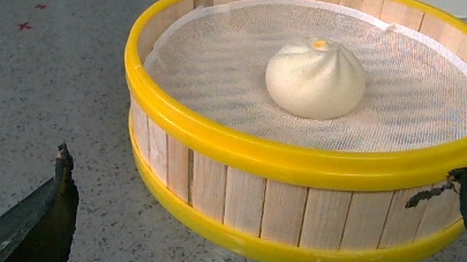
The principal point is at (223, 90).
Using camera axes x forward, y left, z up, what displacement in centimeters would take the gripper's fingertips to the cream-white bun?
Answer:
(15.1, -4.2, 2.8)
